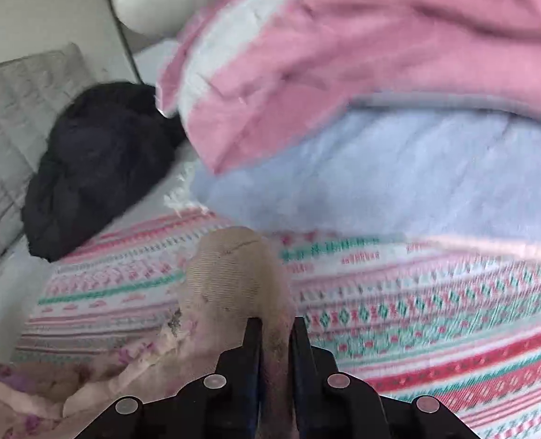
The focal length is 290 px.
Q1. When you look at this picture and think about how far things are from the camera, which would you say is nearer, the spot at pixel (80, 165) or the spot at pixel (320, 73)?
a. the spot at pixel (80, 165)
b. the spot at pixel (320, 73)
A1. b.

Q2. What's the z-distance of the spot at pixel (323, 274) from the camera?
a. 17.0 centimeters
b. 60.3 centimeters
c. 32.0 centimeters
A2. c.

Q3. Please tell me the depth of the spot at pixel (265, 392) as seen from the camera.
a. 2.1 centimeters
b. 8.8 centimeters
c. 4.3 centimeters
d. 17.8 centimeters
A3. b.

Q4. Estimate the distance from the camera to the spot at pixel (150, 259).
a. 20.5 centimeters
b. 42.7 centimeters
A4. b.

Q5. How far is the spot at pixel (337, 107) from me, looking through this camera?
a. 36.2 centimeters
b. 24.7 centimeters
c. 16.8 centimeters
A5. b.

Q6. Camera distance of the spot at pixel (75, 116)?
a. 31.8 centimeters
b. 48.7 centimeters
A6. b.

